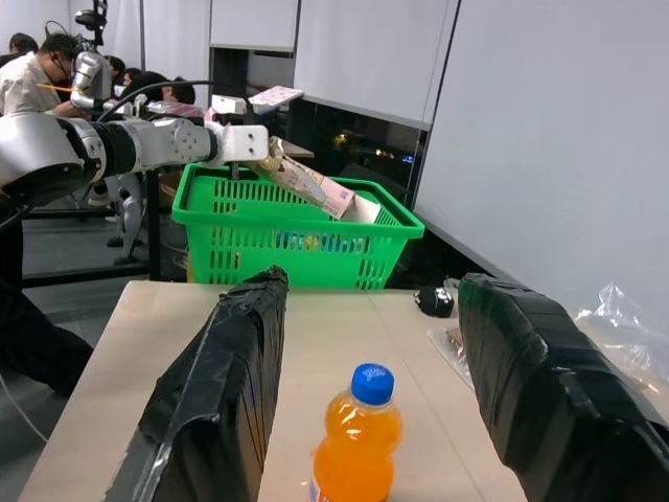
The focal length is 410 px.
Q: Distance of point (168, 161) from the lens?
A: 0.473 m
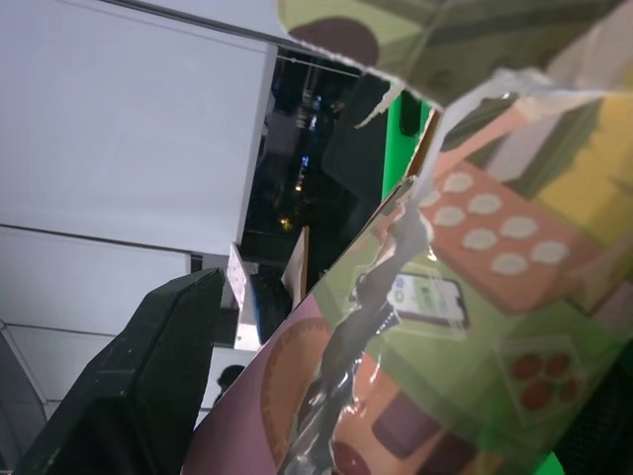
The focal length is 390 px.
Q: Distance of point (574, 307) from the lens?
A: 0.049 m
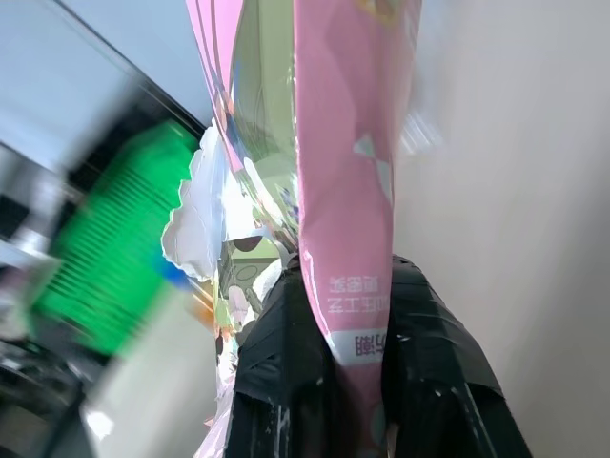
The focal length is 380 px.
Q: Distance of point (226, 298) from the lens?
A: 0.121 m
